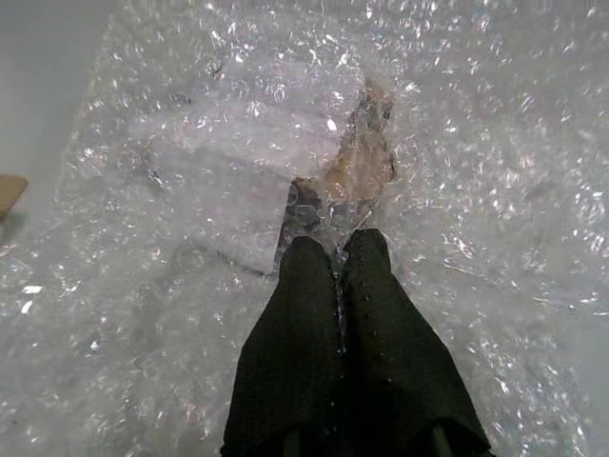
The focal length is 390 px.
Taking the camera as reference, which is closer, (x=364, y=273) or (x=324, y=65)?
(x=364, y=273)

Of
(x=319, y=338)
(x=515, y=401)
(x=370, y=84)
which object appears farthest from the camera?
(x=370, y=84)

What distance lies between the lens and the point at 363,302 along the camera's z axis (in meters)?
0.068

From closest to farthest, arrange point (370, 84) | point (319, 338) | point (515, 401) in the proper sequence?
1. point (319, 338)
2. point (515, 401)
3. point (370, 84)

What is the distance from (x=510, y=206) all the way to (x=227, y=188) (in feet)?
0.275

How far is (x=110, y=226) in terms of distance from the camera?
0.117 metres

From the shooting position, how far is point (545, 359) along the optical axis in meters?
0.088

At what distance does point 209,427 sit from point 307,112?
0.297ft

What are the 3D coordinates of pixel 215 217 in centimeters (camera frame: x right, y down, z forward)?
(-2.6, -0.2, 11.3)

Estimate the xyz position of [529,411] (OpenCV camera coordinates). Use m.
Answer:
(0.052, 0.044, 0.088)

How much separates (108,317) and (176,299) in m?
0.017

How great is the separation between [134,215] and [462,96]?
0.388 feet

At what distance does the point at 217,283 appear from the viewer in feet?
0.340

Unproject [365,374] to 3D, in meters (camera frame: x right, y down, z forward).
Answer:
(0.010, 0.024, 0.061)

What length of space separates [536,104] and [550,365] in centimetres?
9.2

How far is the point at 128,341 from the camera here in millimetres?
95

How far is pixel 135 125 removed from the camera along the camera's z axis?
130 mm

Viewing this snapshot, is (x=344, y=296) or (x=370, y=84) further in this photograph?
(x=370, y=84)

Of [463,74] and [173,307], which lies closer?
[173,307]

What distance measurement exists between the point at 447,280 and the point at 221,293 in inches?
2.42

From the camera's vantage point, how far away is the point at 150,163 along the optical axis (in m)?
0.123

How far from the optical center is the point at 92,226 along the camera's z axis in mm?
117

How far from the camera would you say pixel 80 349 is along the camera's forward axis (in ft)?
0.308
